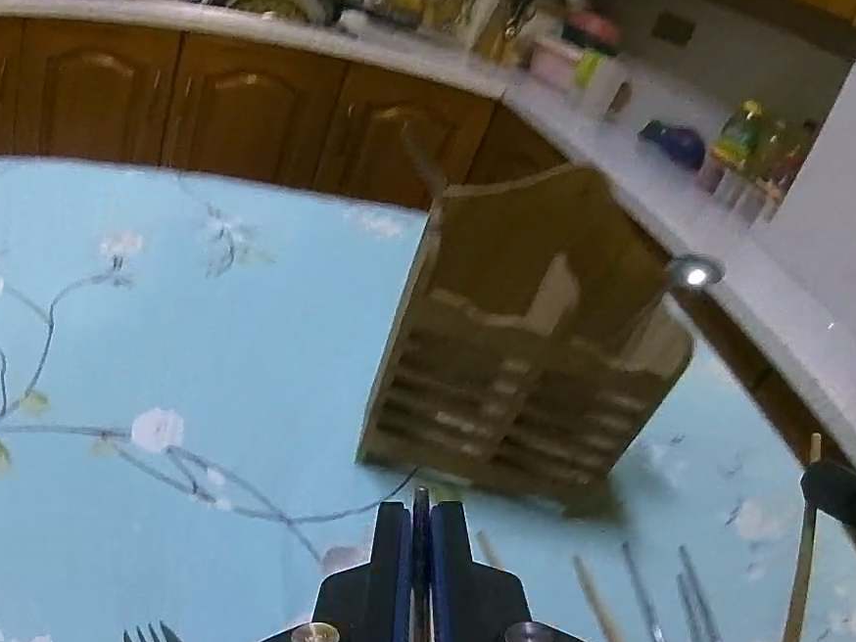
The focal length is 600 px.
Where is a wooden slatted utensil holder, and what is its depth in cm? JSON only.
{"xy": [534, 348], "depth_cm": 29.1}
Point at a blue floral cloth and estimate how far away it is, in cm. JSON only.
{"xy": [81, 429], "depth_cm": 28.7}
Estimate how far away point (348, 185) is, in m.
1.36
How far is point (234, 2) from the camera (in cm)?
109.9
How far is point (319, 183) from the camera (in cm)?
133.7
